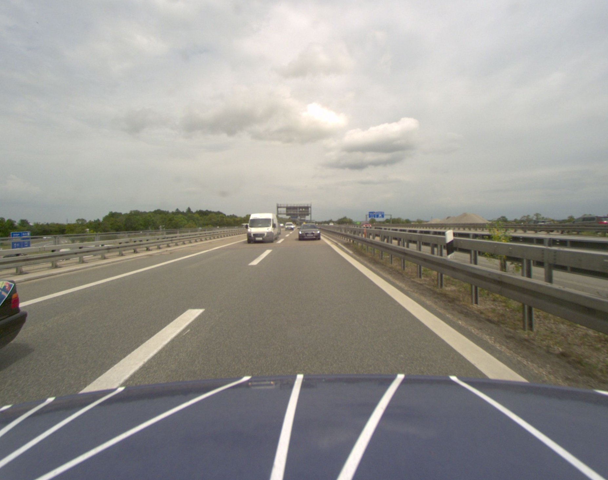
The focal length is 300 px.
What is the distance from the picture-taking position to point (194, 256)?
15895 millimetres

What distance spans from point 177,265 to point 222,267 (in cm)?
208

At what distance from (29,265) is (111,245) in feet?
14.6

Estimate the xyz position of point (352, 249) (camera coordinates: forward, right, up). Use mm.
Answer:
(15723, 2525, -481)

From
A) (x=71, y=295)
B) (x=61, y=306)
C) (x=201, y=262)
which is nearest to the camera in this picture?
(x=61, y=306)

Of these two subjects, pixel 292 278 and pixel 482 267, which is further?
pixel 482 267

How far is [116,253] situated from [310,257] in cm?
912

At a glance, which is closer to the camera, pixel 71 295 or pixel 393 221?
pixel 71 295

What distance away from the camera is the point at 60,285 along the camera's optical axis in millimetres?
8623

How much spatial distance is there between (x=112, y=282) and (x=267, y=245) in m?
12.7

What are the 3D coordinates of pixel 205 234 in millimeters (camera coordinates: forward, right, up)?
(30573, -10196, 568)

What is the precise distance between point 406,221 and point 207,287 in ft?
190

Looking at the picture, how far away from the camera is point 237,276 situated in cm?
952

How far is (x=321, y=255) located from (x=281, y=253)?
3.31 meters

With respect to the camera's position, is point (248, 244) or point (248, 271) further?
point (248, 244)

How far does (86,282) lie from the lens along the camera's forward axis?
901 centimetres

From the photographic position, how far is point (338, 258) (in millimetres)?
12252

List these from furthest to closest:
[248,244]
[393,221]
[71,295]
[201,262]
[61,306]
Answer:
[393,221] → [248,244] → [201,262] → [71,295] → [61,306]

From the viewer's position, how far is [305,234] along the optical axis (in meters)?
27.2

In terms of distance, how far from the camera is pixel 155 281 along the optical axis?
9.00m

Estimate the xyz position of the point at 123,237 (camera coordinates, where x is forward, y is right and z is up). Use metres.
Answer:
(16.66, -10.17, 0.15)

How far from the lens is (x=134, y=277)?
9.61 m

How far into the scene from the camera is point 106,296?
7255mm
